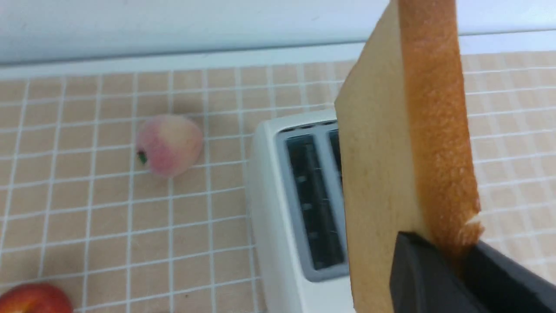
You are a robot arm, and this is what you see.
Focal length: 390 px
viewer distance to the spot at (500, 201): 55.0 cm
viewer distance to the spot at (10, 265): 42.0 cm
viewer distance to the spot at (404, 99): 12.4 cm
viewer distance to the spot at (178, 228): 46.5 cm
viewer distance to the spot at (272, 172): 36.0 cm
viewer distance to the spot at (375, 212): 15.9 cm
